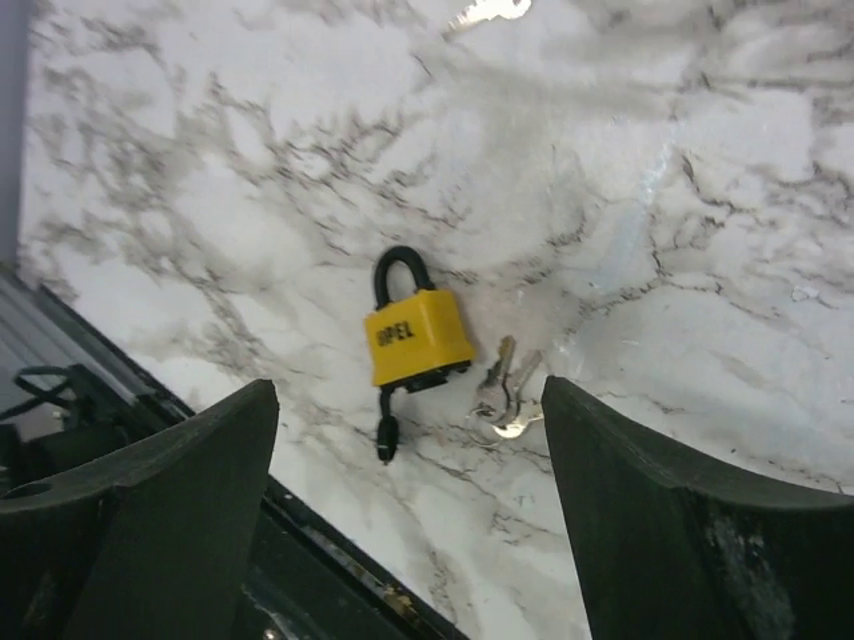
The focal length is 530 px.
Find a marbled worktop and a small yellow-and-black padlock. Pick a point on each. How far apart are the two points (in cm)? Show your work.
Marbled worktop: pixel (694, 174), depth ≈ 18.8 cm
Small yellow-and-black padlock: pixel (418, 336), depth ≈ 22.6 cm
Offset across the image ≈ 11.7 cm
Depth offset = 22.6 − 18.8 = 3.8 cm
Total distance = √(offset across the image² + depth offset²) = √(11.7² + 3.8²) = 12.3 cm
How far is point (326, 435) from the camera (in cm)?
30.3
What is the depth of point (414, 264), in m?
0.24
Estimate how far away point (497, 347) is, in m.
0.24
